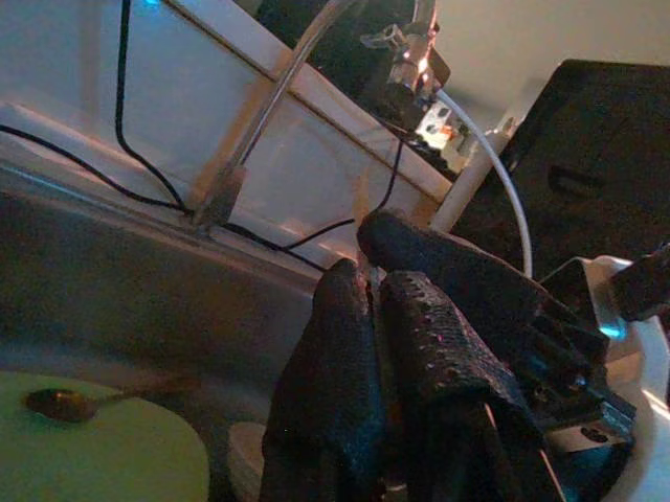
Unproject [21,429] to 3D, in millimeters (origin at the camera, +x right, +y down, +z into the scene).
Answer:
(-250, 140, 334)

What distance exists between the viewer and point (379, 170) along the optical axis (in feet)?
2.11

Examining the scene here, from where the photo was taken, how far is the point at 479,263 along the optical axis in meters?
0.15

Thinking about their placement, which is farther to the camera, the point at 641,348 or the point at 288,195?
the point at 288,195

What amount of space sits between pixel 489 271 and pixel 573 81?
507mm

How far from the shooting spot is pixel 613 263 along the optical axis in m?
0.18

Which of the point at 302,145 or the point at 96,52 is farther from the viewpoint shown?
the point at 302,145

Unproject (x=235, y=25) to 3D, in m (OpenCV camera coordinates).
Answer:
(-0.107, -0.242, 0.441)

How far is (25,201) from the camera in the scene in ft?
1.13

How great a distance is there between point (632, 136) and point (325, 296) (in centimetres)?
51.8

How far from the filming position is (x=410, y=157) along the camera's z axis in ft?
2.07

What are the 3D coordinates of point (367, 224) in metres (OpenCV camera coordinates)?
(0.011, -0.010, 0.146)

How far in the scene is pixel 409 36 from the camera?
1.037 feet

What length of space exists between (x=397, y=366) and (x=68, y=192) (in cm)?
41.3

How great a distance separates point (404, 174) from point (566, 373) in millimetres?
543

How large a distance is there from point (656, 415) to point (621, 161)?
41.8 cm

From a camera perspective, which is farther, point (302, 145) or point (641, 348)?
point (302, 145)

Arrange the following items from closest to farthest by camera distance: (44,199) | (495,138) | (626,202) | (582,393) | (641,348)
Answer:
(582,393) < (641,348) < (44,199) < (626,202) < (495,138)

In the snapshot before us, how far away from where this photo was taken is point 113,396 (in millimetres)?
413

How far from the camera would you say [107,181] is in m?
0.44

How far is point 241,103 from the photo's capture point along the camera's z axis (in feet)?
1.61

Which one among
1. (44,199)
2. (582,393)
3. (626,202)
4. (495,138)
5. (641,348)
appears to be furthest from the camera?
(495,138)

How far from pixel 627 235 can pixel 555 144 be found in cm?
14.7
